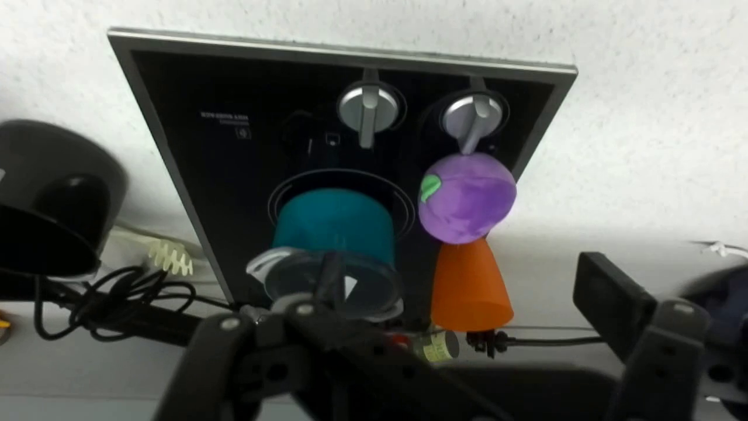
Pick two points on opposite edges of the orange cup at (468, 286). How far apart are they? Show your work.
Real span ≈ 7.0 cm
Endpoints: (432, 293), (503, 280)
Span in the image = √((503 − 432)² + (293 − 280)²) = 72 px
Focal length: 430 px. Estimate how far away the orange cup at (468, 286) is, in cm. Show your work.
Depth = focal length × real span ÷ span in the image = 430 × 7.0 ÷ 72 = 41.8 cm
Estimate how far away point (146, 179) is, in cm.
39.2
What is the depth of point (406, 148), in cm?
34.5
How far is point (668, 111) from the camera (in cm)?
31.7
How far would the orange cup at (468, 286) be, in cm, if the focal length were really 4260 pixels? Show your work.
Depth = focal length × real span ÷ span in the image = 4260 × 7.0 ÷ 72 = 414.2 cm
